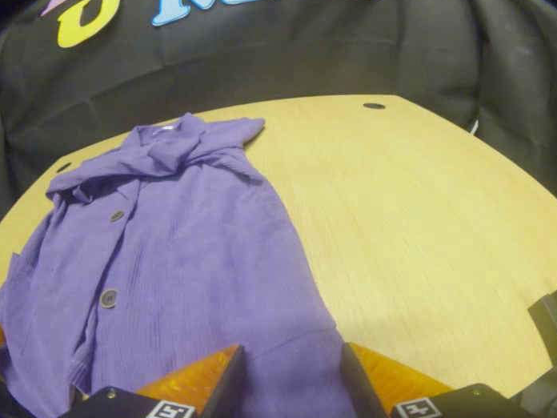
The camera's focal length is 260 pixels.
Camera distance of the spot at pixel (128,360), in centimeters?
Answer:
13.0
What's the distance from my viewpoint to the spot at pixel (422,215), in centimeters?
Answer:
22.7
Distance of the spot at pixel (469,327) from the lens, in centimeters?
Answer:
12.8
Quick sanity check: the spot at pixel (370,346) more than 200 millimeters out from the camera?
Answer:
No
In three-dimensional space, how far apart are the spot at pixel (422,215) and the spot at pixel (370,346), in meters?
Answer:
0.156
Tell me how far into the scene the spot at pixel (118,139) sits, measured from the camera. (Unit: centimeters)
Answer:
61.0
